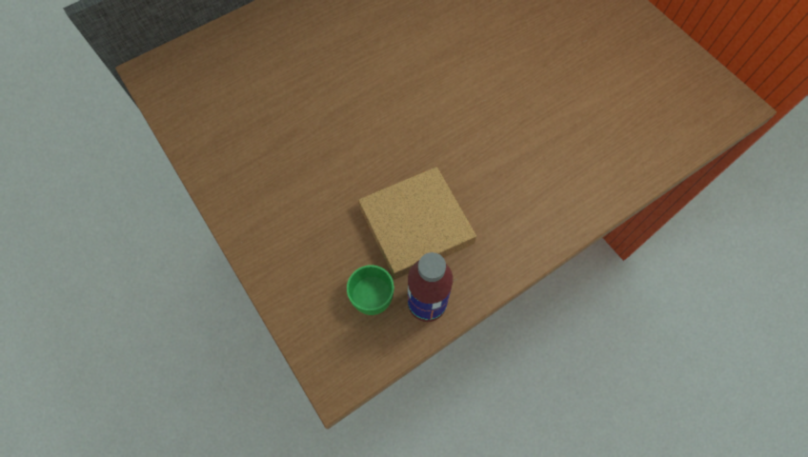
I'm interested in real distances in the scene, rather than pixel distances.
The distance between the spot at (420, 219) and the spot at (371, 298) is 12.8 centimetres.
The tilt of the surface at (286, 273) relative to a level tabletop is 0 deg.
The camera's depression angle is 67 deg.
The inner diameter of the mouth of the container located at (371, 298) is 5.7 centimetres.
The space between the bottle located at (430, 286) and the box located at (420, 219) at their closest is 2.2 centimetres.
